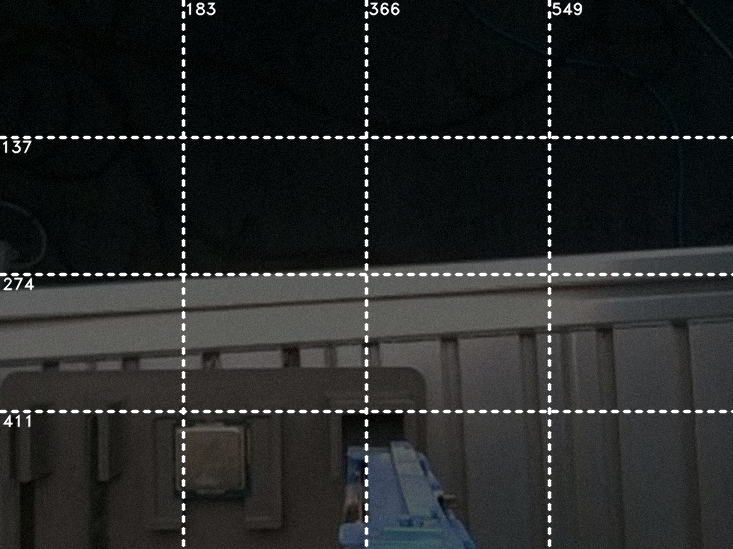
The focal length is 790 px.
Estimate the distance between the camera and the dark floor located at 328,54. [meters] Its depth is about 1.25 metres.
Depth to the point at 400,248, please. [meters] Around 1.23 metres.
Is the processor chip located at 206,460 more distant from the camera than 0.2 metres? yes
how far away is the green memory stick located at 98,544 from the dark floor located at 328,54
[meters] Approximately 1.00 metres.
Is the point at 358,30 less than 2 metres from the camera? yes
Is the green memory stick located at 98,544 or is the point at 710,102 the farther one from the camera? The point at 710,102 is farther.
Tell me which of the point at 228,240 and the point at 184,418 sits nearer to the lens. The point at 184,418 is in front.
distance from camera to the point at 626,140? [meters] Maybe 1.25 metres.
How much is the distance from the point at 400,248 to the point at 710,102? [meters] Around 0.54 metres.
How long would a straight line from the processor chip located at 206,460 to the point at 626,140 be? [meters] It comes to 1.05 metres.
